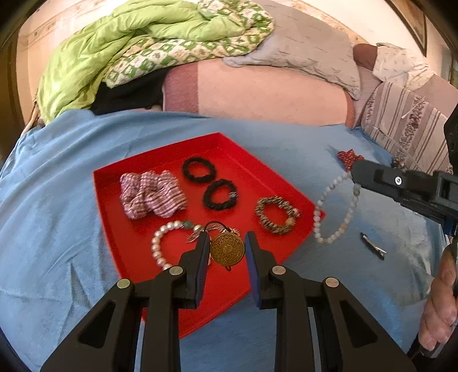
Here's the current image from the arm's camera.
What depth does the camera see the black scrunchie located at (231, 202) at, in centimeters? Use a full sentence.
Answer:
The black scrunchie located at (231, 202) lies at roughly 22.9 centimeters from the camera.
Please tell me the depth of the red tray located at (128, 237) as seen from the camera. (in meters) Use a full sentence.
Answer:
Along the camera's viewing axis, the red tray located at (128, 237) is 0.178 meters out.
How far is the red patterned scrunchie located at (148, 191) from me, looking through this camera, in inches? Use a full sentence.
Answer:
The red patterned scrunchie located at (148, 191) is at a depth of 7.8 inches.
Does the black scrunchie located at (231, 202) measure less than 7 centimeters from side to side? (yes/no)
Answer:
yes
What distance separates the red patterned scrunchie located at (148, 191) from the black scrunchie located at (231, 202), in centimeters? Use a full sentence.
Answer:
A straight line from the red patterned scrunchie located at (148, 191) to the black scrunchie located at (231, 202) would be 10.6 centimeters long.
